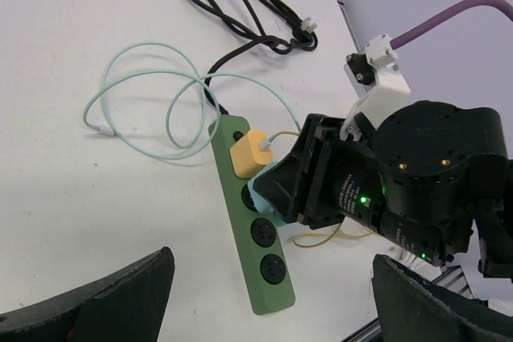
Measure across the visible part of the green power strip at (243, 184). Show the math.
True size ≈ 24.5 cm
Endpoints: (226, 115), (275, 311)
Size in pixels = √((275 - 226)² + (311 - 115)²) = 202 px
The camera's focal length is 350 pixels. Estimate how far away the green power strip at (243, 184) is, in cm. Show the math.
Depth = focal length × true size / size in pixels = 350 × 24.5 / 202 = 42.5 cm
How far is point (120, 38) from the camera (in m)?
0.409
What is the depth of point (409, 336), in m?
0.104
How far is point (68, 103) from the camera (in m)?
0.349
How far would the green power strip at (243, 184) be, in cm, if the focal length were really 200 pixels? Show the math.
Depth = focal length × true size / size in pixels = 200 × 24.5 / 202 = 24.3 cm
